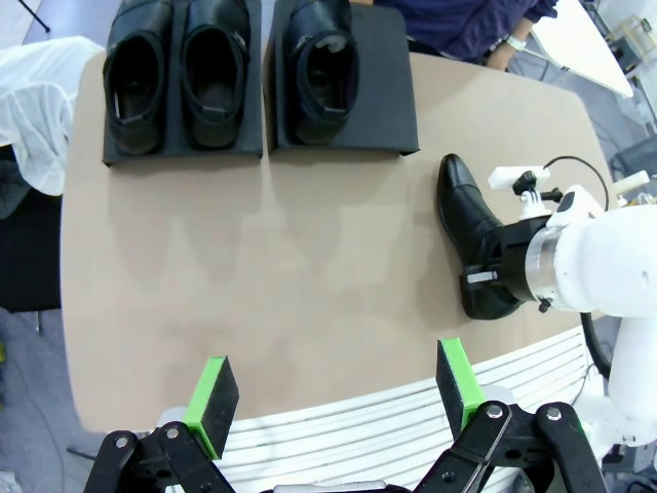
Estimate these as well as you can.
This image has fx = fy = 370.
[INFO] depth of the tan worktop seen at column 257, row 277: 49.1 centimeters
[INFO] the point at column 349, row 431/the point at column 589, row 271 closer to camera: the point at column 589, row 271
[INFO] far object the point at column 297, row 367 vs the point at column 464, row 154: the point at column 464, row 154
[INFO] spatial distance the point at column 589, row 271 to the tan worktop seen at column 257, row 277: 39.1 centimeters
[INFO] measured distance the point at column 88, row 199 to the point at column 297, row 367: 37.4 centimeters
[INFO] the point at column 557, row 318 depth value: 62.3 centimeters
[INFO] camera-to-point at column 88, row 199 distance: 44.4 centimeters
[INFO] line length the point at column 464, row 154 to the point at column 349, row 431: 54.1 centimeters
